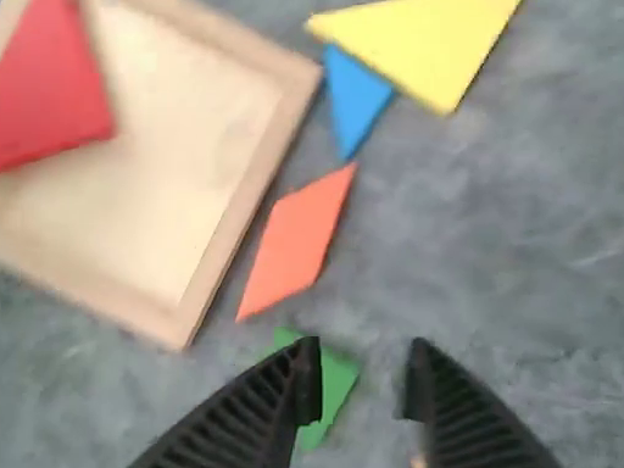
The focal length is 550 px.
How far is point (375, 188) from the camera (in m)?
0.228
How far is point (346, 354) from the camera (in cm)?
22.6
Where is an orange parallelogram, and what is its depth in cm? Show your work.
Pixel: (297, 239)
Edges: (263, 229), (326, 252)
Apparent size = √((326 - 263)² + (252 - 229)²) = 67 px
Physical size ≈ 2.6 cm
Depth = focal length · physical size / apparent size = 550 · 2.6 / 67 = 21.3 cm
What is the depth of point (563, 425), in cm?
23.1
